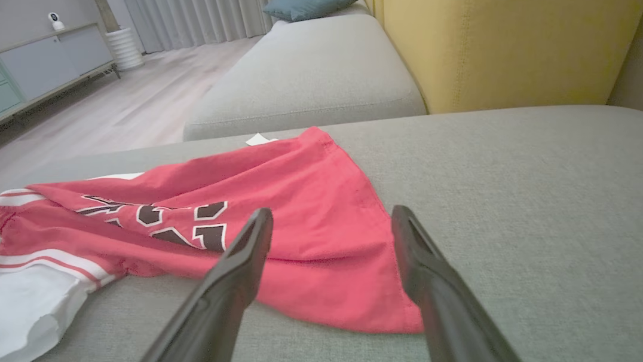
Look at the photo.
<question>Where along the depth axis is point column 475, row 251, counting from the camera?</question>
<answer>Measured from the camera, point column 475, row 251 is 0.223 m away.</answer>
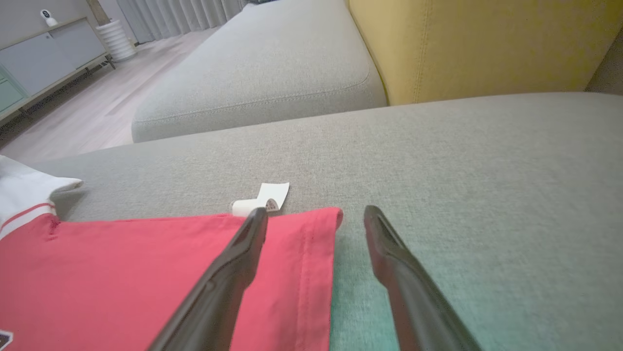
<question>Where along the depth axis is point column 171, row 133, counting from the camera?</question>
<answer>Measured from the camera, point column 171, row 133 is 0.488 m away.</answer>
